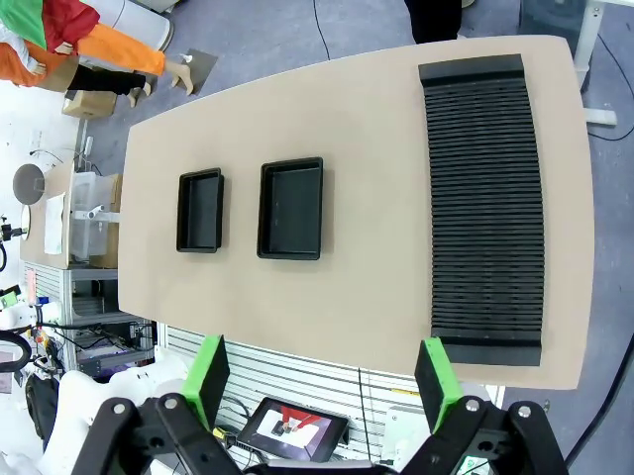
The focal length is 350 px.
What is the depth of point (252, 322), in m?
0.736
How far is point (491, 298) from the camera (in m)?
0.489
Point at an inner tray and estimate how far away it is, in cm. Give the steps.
Location: (199, 233)
Endpoints: (198, 251), (201, 171)
Apparent size = sqrt((201 - 198)**2 + (251 - 171)**2) = 80 px
True size ~ 19.0 cm
Distance from the camera = focal length * true size / apparent size = 350 * 19.0 / 80 = 83.1 cm
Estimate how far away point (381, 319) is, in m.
0.599
